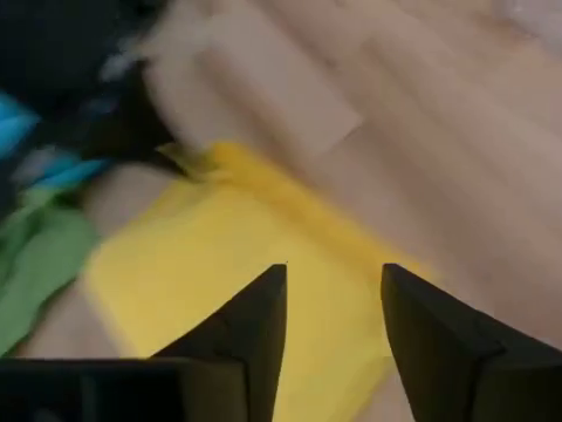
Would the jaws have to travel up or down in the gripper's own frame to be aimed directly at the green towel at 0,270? down
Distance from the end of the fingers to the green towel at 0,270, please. 35.8 cm
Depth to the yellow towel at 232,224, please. 25.9 cm
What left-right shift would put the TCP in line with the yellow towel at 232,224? left by 6.0 cm
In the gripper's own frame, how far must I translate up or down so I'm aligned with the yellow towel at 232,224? down by 4.3 cm
